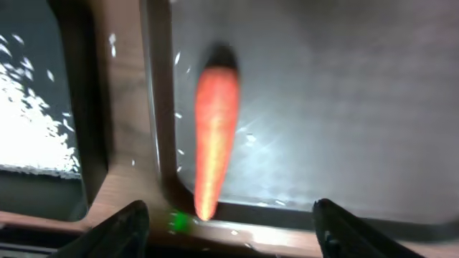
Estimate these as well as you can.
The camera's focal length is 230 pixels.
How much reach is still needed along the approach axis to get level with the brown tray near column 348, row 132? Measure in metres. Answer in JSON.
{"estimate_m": 0.090}
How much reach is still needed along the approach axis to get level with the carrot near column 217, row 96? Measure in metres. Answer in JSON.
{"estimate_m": 0.076}
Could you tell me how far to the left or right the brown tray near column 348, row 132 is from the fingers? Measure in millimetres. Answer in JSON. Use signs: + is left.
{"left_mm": -91}
